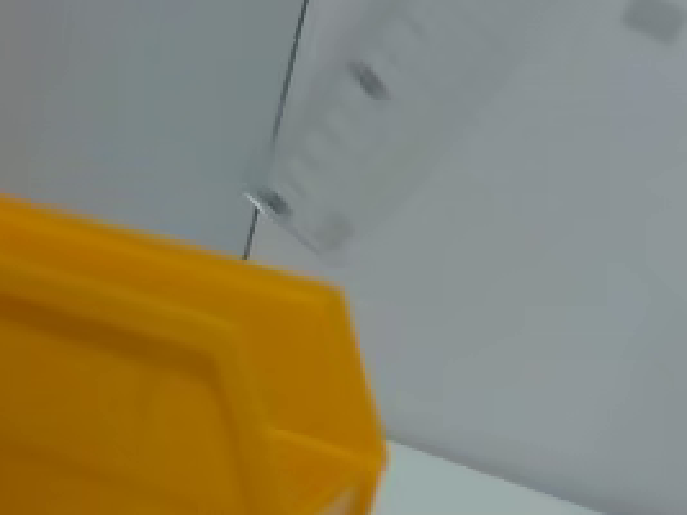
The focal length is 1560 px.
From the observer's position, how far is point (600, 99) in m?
0.88

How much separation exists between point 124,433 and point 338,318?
13.0cm

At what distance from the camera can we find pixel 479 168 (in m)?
0.91

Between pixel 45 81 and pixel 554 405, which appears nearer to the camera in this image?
pixel 45 81

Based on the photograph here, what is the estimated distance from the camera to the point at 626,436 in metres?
0.88

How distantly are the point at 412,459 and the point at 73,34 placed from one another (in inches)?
12.38

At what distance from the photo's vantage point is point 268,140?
0.95 metres

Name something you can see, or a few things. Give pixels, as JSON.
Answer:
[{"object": "ruler", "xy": [454, 14]}]

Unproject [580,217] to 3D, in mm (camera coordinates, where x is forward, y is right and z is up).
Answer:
(887, 129, 21)

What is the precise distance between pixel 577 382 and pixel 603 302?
0.05 m

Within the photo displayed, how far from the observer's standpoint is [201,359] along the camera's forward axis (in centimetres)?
48.0

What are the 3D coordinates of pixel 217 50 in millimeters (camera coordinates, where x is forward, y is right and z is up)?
(865, -69, 114)

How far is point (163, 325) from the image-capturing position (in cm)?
47.9

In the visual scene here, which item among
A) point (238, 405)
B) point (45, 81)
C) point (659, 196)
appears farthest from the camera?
point (659, 196)

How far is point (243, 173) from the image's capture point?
935 millimetres

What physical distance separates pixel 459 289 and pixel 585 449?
0.11m

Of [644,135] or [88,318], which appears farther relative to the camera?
[644,135]

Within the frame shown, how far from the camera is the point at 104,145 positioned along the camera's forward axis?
0.79m
